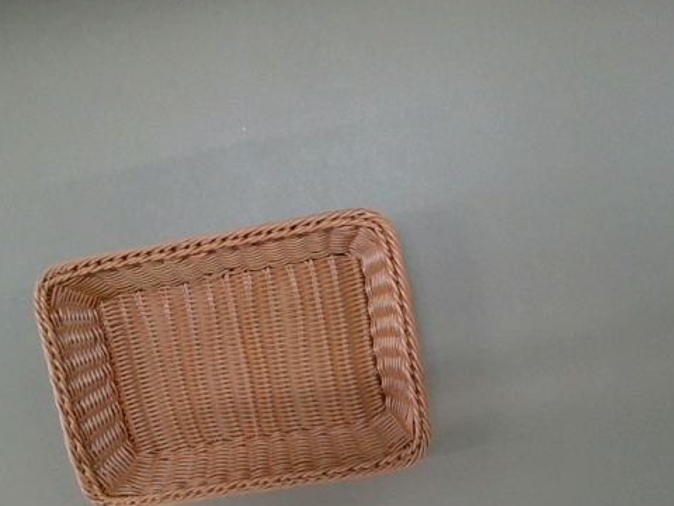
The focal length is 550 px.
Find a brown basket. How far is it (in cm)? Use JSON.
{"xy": [236, 361], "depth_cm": 56.7}
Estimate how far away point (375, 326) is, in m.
0.547
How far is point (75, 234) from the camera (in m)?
0.563
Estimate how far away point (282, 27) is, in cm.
53.0
